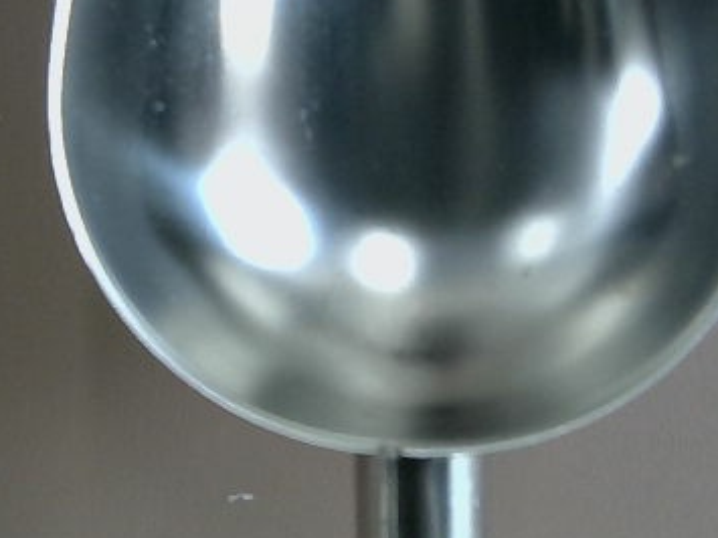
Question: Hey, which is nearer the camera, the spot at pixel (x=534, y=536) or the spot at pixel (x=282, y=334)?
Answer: spot at pixel (x=282, y=334)

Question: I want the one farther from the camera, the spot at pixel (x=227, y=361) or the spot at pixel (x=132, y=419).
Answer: spot at pixel (x=132, y=419)

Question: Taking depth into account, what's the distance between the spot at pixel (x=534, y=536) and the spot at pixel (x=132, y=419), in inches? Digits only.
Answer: 3.5

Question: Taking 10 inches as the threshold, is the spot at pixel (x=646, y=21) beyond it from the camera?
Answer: No

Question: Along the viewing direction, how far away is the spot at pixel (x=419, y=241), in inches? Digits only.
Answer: 5.5

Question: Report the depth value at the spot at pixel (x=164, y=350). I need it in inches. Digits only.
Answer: 5.3

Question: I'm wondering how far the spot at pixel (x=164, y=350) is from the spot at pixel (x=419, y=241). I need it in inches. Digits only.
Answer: 1.6

